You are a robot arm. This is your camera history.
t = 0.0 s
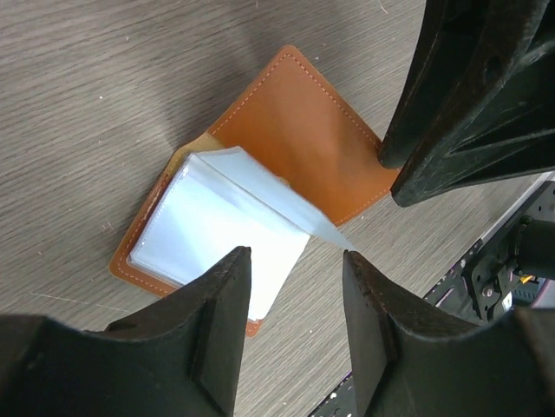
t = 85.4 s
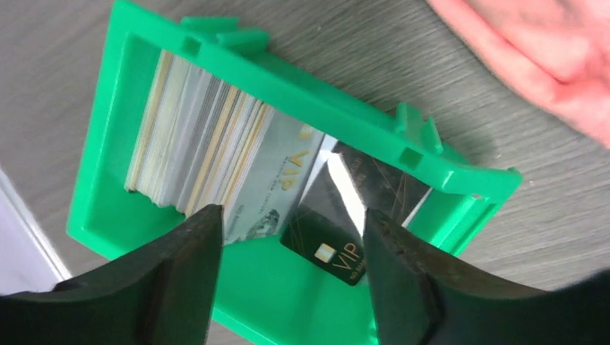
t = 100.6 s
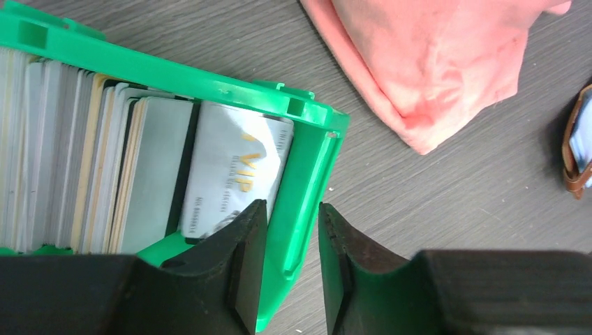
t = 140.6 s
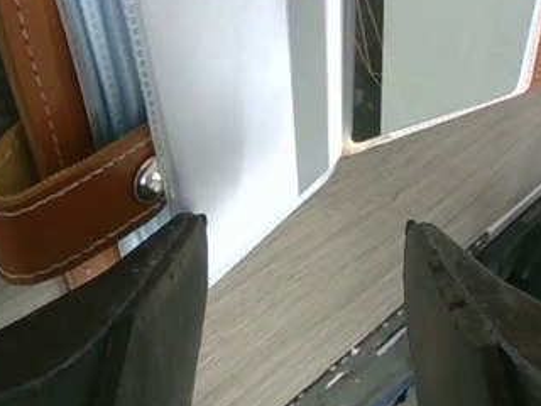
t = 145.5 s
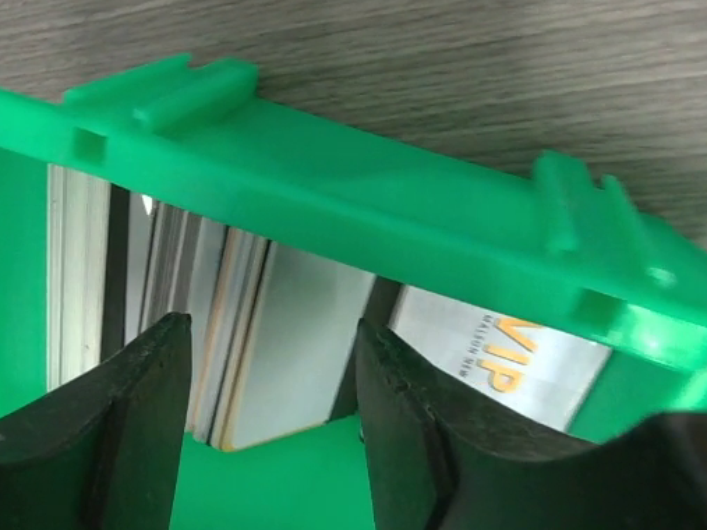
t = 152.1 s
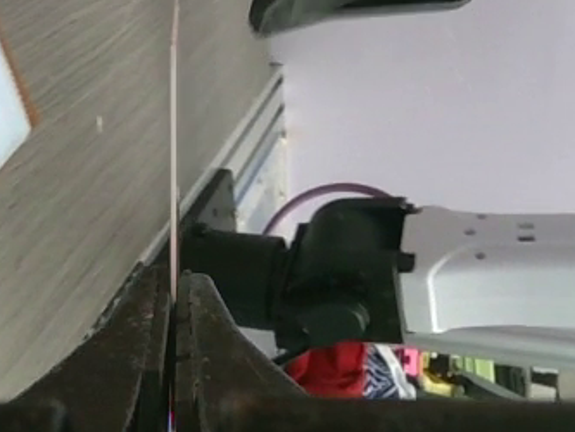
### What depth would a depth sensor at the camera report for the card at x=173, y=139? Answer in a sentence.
Its depth is about 0.429 metres.

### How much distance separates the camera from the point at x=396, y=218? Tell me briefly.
Looks like 0.463 metres.

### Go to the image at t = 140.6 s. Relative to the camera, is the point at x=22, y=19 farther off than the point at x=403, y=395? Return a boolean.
False

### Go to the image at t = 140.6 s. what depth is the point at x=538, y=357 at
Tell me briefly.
Approximately 0.076 metres.

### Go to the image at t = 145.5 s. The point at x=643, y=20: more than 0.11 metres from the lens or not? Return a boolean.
True

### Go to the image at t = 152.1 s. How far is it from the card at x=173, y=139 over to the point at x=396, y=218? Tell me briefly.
About 0.142 metres, straight-line.

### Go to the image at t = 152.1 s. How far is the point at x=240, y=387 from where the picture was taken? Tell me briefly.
0.087 metres or so.

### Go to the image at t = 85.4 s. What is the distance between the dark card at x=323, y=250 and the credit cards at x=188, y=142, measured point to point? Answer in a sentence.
It comes to 0.101 metres.

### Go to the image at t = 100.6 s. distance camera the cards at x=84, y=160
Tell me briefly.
Somewhere near 0.133 metres.

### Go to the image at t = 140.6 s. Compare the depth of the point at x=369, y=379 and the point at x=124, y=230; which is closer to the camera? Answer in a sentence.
That would be the point at x=124, y=230.

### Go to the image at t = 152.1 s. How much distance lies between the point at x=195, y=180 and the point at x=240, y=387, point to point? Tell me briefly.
Roughly 0.440 metres.

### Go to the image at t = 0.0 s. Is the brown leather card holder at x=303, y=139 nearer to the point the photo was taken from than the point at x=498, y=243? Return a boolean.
True

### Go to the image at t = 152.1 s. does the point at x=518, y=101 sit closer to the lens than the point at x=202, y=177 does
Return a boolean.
False

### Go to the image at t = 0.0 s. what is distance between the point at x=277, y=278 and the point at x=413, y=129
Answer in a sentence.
I'd say 0.122 metres.

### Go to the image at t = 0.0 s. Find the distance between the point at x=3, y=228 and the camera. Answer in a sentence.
It's about 0.173 metres away.

